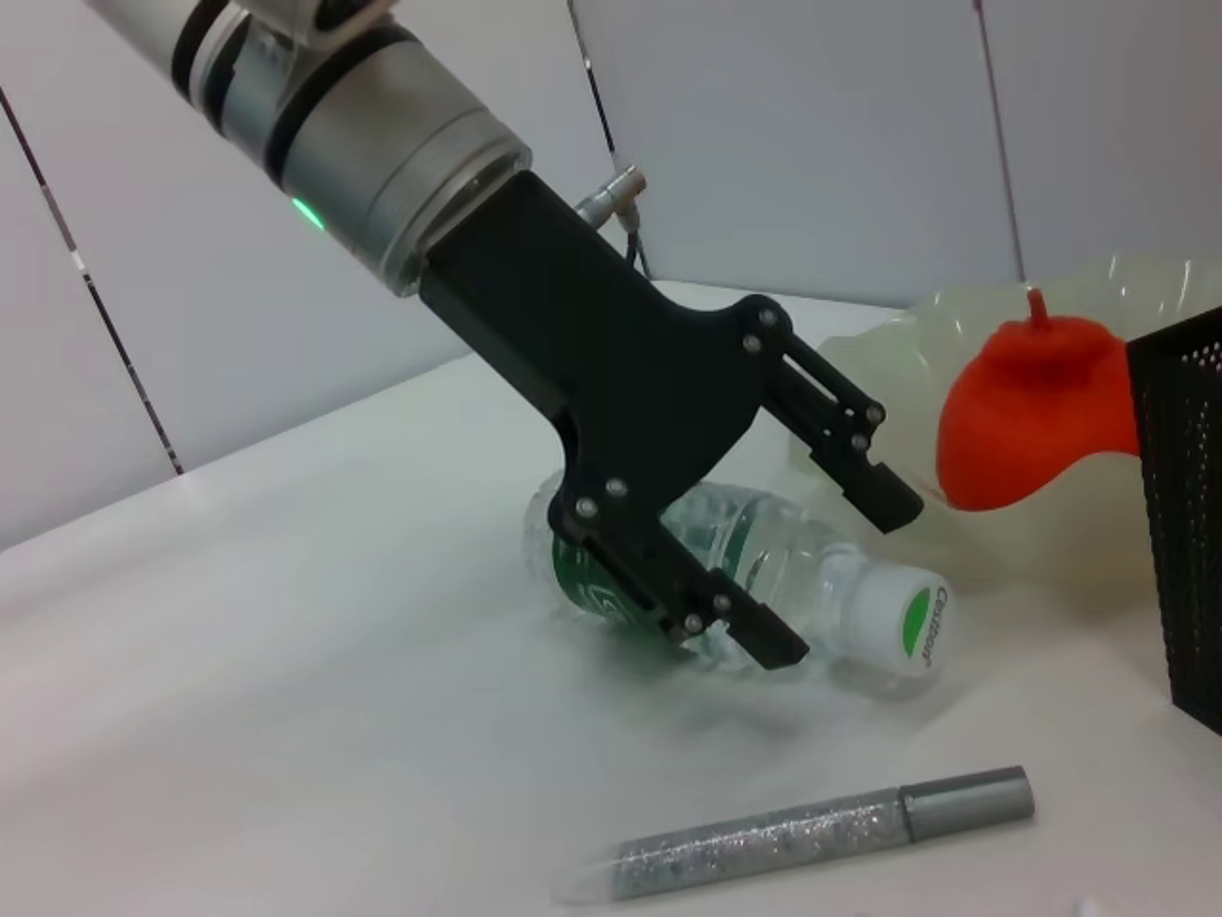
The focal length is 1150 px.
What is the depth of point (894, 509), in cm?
34.9
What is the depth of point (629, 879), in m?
0.31
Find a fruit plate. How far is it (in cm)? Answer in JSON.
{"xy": [1079, 530], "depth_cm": 36.5}
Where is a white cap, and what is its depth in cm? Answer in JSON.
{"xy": [898, 621], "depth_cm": 33.9}
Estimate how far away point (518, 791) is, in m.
0.38
